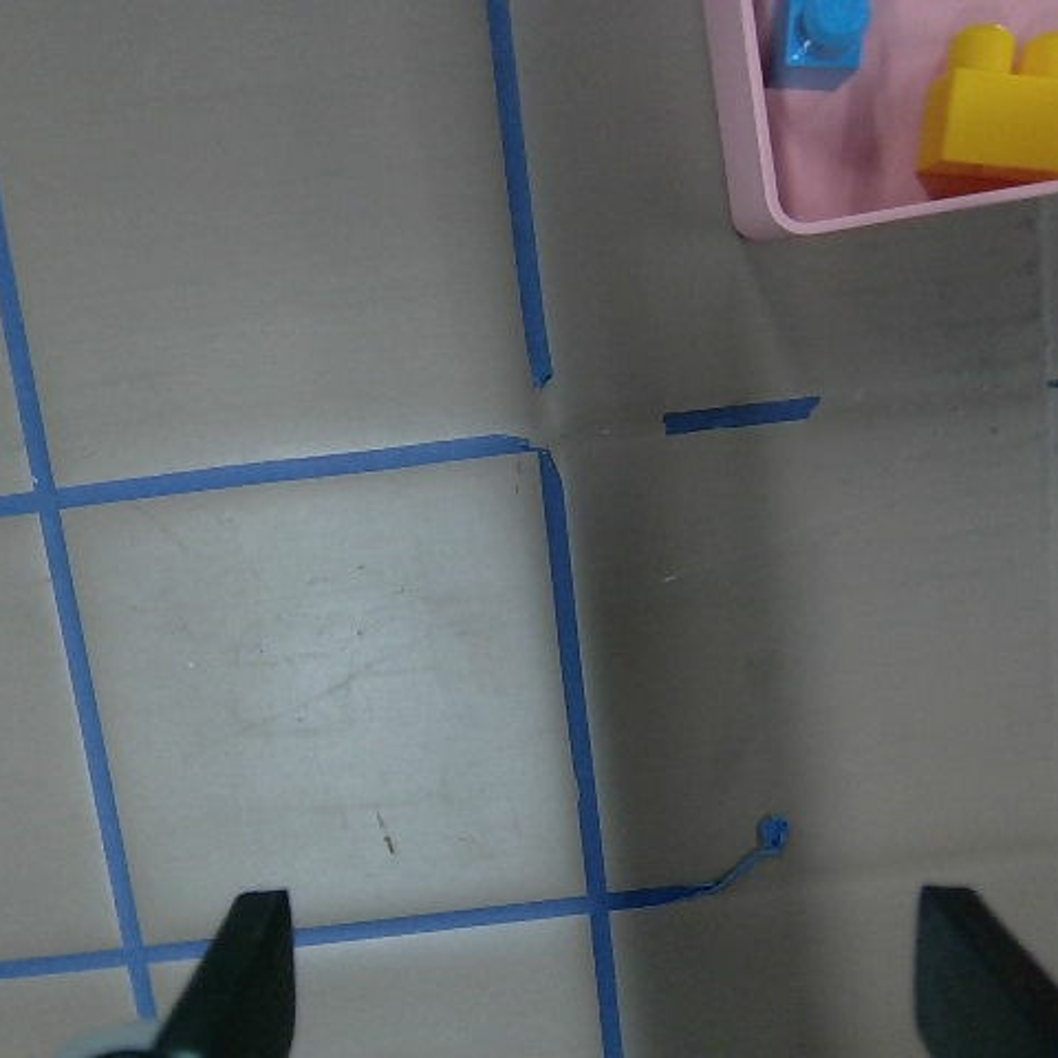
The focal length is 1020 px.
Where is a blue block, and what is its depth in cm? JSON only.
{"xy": [821, 34], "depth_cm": 40.4}
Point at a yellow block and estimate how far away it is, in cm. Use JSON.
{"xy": [1001, 126], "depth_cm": 43.2}
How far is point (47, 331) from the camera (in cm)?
47.3
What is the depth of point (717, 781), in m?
0.515
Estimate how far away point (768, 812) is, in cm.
51.8
